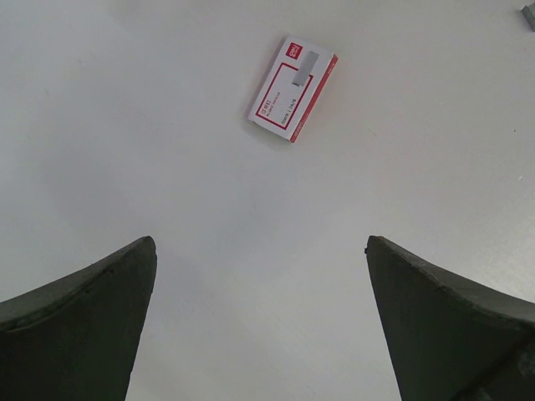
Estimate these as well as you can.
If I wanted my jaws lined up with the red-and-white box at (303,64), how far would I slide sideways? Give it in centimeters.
Right 3.0 cm.
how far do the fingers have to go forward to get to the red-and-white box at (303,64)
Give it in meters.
0.160 m.
